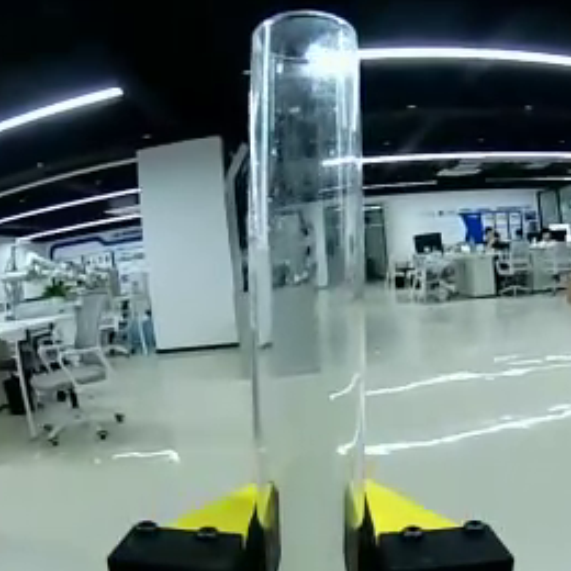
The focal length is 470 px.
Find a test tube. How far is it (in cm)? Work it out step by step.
Location: (306, 174)
Opposite edges: (253, 392), (363, 392)
Apparent size = 363 − 253 = 110 px
Actual size ≈ 2.1 cm
Depth = focal length × actual size ÷ apparent size = 470 × 2.1 ÷ 110 = 9.0 cm
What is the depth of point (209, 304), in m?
4.83
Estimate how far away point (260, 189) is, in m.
0.09
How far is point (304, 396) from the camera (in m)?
0.09
